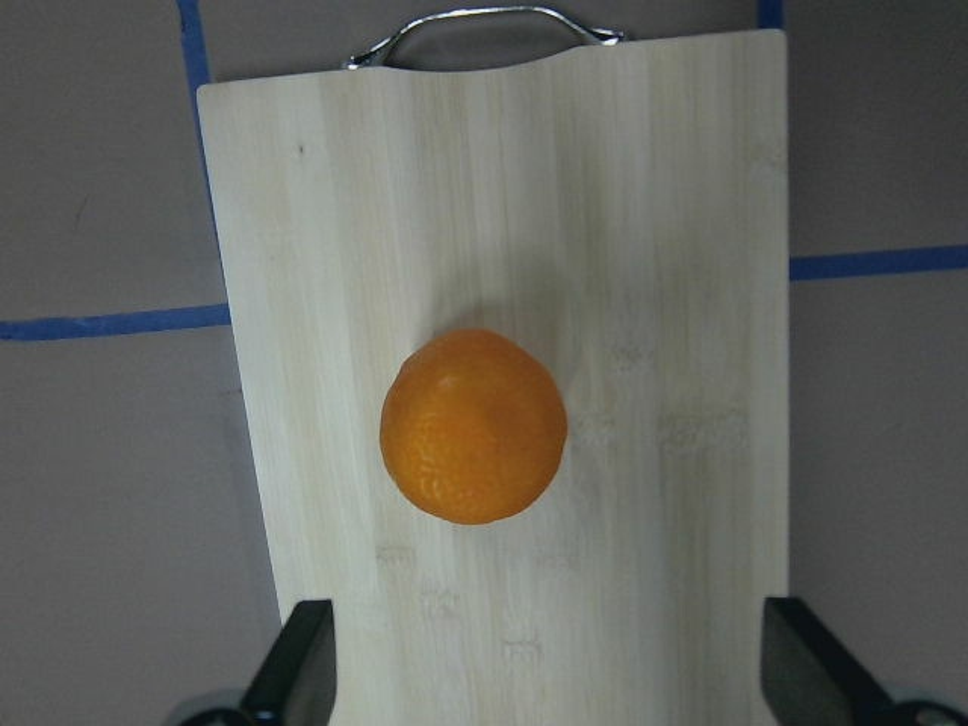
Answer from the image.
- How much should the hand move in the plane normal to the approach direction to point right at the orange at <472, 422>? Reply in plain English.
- It's 1.8 centimetres to the left and 2.8 centimetres up.
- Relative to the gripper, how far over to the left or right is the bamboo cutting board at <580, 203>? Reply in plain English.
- From here, 2.4 centimetres to the right.
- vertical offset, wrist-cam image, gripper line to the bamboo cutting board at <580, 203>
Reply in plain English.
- It's 10.9 centimetres up.
